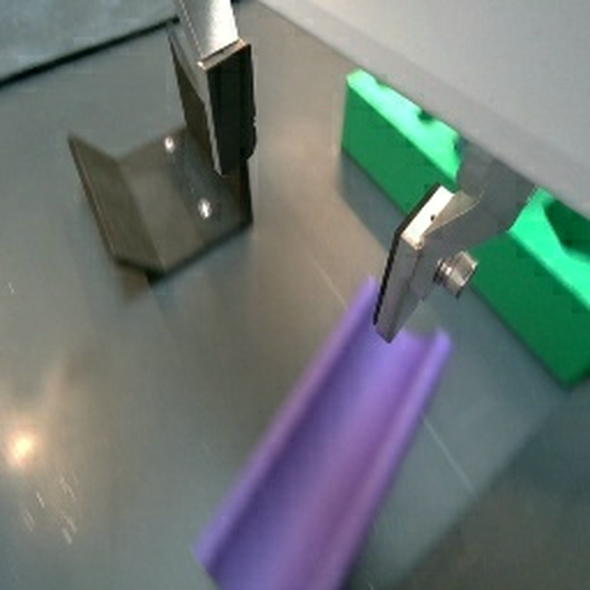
Where in the image do you see any fixture, and how far from the camera (in m)?

column 150, row 210, 0.295 meters

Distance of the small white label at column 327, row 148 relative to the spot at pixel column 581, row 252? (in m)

not visible

